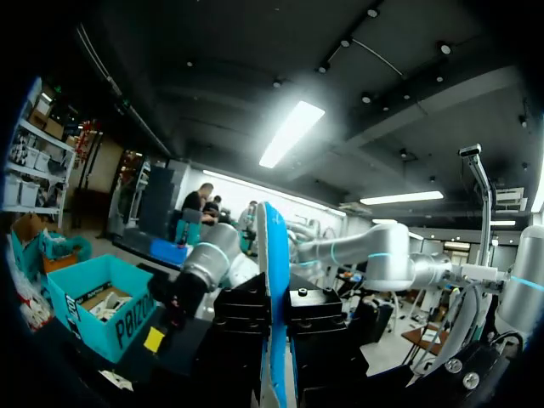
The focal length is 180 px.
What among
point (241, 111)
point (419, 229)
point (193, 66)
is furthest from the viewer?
point (419, 229)

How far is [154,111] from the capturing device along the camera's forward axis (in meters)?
2.73

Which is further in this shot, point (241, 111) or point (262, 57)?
point (241, 111)

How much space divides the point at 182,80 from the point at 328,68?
91.33 inches

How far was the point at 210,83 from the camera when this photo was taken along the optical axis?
221.2 cm

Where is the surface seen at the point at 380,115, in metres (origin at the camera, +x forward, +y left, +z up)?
(1.727, -1.267, 1.157)

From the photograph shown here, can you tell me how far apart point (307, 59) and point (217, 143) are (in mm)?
3327

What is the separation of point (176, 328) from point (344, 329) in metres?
0.31

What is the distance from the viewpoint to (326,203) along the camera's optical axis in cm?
513.0

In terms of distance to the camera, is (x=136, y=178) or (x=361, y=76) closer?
(x=361, y=76)

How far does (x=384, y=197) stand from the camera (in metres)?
3.62

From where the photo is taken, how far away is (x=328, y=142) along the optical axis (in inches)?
113.67

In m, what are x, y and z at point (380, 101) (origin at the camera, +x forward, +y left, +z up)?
(1.710, -1.311, 1.371)

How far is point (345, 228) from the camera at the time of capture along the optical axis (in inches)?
217.39

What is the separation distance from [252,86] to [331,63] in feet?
4.05

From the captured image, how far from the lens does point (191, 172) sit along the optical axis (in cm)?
496.9

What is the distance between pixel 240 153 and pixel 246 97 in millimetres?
2148

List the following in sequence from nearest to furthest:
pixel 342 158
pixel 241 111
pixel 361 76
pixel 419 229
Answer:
pixel 361 76
pixel 241 111
pixel 342 158
pixel 419 229

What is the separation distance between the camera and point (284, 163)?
14.204 feet

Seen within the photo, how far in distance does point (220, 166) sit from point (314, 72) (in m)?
3.69

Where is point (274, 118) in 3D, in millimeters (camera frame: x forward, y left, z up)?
(2794, 56, 1544)

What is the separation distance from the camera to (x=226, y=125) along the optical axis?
335.5 cm
